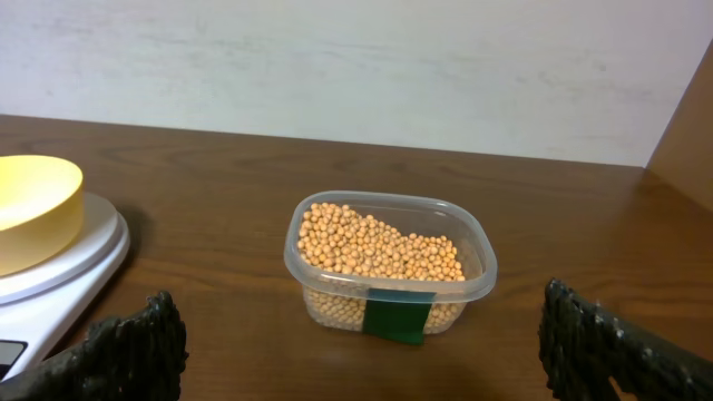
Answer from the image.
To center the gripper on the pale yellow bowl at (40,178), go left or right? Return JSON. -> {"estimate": "left"}
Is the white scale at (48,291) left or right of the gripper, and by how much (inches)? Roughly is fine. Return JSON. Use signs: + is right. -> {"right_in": -9}
